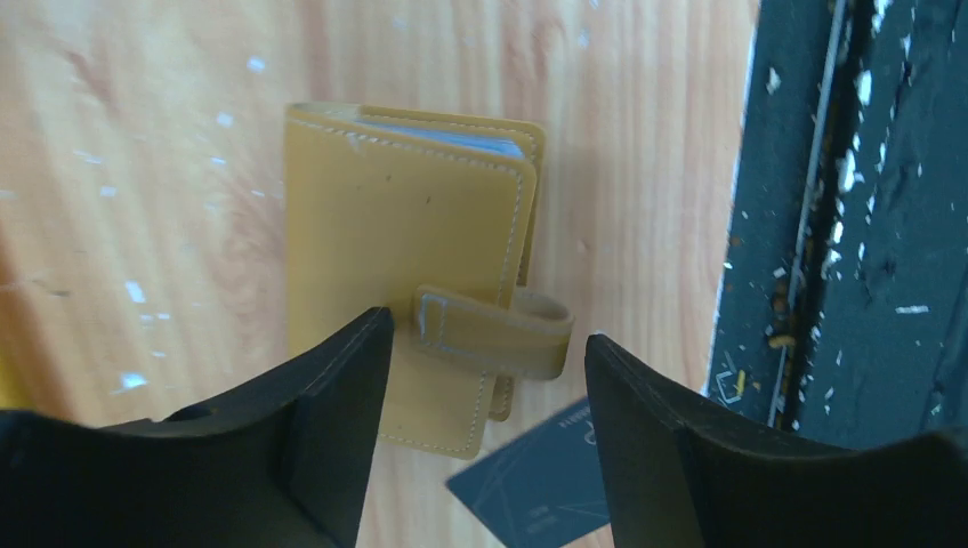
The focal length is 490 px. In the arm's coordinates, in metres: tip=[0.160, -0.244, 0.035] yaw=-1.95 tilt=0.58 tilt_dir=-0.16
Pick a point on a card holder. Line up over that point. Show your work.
Card holder: at (411, 182)
Going straight down, the gripper lands at: (490, 340)
Offset right in the picture ≈ -0.022 m
Offset up in the picture ≈ 0.047 m
Picture right, in the arm's axes = (cos(yaw), sin(yaw)) = (cos(-1.95), sin(-1.95)) = (-0.370, -0.929)
Picture up, in the arm's axes = (-sin(yaw), cos(yaw)) = (0.929, -0.370)
Move = offset right * picture right + offset up * picture up = -0.022 * (-0.370, -0.929) + 0.047 * (0.929, -0.370) = (0.052, 0.003) m
Target = tip + move = (0.160, -0.244) + (0.052, 0.003) = (0.212, -0.241) m
Distance to move = sqrt(0.052^2 + 0.003^2) = 0.052 m
Lined up already (within 0.02 m)? 0.052 >= 0.02, so no
